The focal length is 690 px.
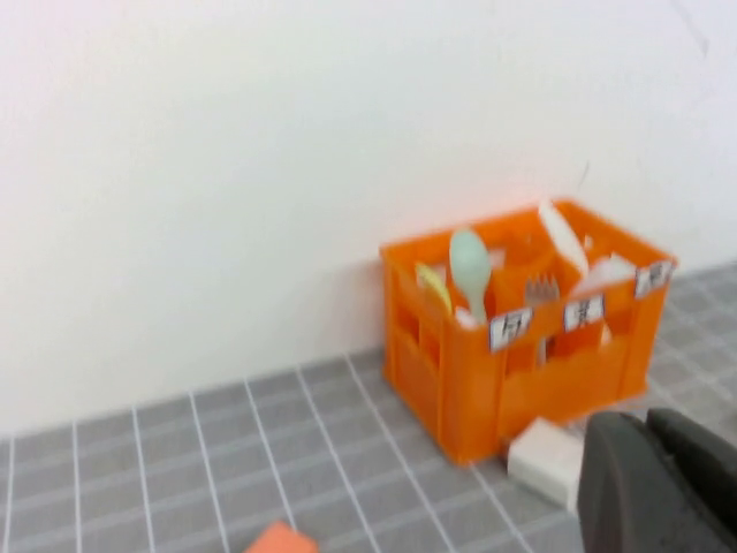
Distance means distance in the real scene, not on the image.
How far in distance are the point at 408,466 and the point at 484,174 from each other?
0.26 m

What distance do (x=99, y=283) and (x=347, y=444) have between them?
0.24 m

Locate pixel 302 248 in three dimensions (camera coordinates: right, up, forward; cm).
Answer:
(-5.3, 3.4, 59.1)

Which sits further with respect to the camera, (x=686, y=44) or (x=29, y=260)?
(x=686, y=44)

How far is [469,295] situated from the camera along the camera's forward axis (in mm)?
576

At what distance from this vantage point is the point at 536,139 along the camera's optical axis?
2.015 feet

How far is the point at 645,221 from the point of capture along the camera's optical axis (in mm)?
714

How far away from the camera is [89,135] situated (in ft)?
1.58

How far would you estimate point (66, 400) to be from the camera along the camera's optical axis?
59.3cm

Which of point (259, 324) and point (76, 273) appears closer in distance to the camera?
point (76, 273)

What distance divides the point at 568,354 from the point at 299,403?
234 mm

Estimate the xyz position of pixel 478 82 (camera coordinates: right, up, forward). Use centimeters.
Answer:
(9.2, 16.6, 56.4)

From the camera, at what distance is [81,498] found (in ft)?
1.74

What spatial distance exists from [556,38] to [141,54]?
1.064 feet

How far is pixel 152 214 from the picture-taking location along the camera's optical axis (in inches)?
20.80

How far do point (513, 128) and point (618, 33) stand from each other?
11.4 centimetres

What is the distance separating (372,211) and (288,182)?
0.267ft

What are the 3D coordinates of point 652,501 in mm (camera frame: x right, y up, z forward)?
(34, -25, 82)

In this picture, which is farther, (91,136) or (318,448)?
(318,448)

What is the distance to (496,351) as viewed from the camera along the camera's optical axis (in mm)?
522

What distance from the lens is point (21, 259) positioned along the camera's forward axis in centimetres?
51.4
